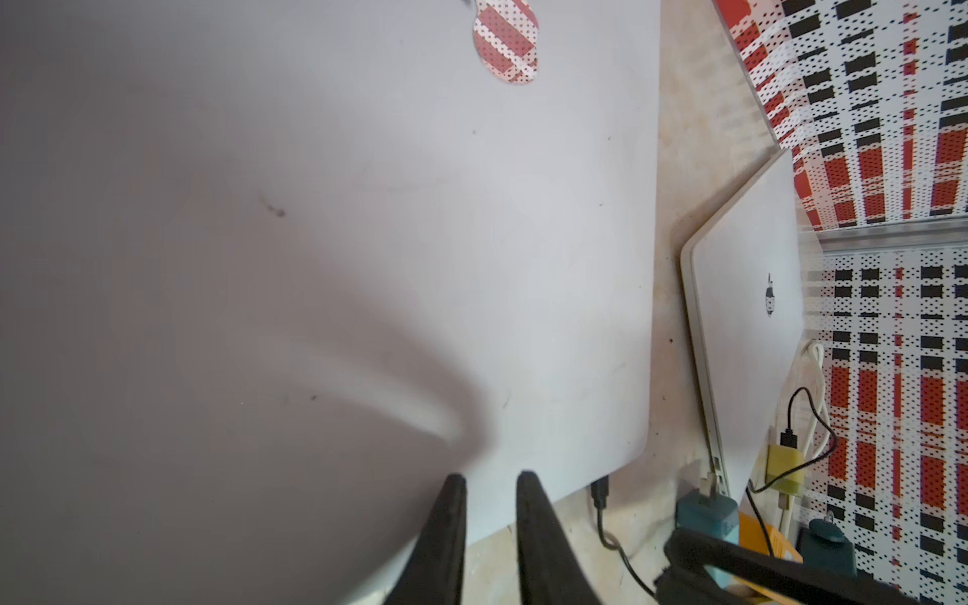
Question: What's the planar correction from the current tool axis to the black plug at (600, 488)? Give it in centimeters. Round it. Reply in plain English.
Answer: To line the gripper up with the black plug at (600, 488) in its own frame, it should move 5 cm right and 6 cm down.

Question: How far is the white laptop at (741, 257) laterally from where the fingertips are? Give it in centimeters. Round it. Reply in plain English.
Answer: The horizontal offset in the image from the tool tip to the white laptop at (741, 257) is 20 cm right.

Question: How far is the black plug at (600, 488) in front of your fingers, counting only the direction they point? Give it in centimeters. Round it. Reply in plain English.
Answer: The forward distance from the fingertips along the gripper's pointing direction to the black plug at (600, 488) is 4 cm.

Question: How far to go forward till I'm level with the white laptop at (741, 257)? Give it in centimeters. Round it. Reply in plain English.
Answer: The along-axis distance from the fingertips to the white laptop at (741, 257) works out to 19 cm.

